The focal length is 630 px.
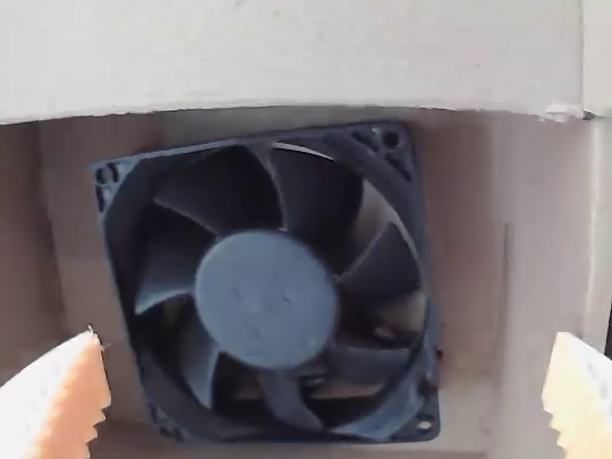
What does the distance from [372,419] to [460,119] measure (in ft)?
0.32

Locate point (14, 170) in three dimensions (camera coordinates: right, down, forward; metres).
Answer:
(-0.103, -0.022, 0.196)

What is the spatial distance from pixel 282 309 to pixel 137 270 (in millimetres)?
47

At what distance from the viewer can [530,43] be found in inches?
3.56

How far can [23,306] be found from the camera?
20.0cm

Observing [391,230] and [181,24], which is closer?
[181,24]

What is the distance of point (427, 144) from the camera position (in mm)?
189

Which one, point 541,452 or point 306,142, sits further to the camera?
point 306,142

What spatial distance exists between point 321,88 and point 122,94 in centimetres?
3.5

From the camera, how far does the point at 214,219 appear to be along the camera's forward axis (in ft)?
0.59

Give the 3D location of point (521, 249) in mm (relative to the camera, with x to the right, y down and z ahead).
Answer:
(60, 5, 165)

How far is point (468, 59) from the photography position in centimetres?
9.3

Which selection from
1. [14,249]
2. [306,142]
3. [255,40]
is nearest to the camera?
[255,40]

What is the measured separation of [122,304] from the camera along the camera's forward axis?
18.3 cm

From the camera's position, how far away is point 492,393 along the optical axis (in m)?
0.20

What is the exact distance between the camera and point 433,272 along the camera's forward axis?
197mm

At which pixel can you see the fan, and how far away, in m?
(271,288), 0.174 m

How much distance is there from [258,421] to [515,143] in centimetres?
12.0
